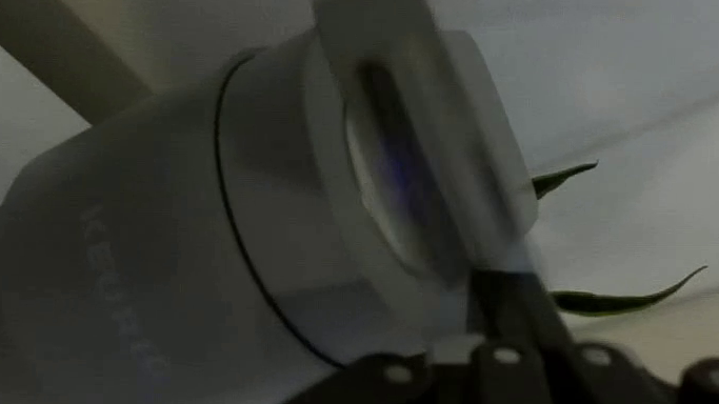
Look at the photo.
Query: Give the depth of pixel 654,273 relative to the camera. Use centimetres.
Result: 104.0 centimetres
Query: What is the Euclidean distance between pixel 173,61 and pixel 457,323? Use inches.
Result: 25.3 inches
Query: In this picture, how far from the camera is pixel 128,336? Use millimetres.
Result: 227 millimetres
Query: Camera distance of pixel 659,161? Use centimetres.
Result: 88.4 centimetres
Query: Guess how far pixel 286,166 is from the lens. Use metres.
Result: 0.200 metres
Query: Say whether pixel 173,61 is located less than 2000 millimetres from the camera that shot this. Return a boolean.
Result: true
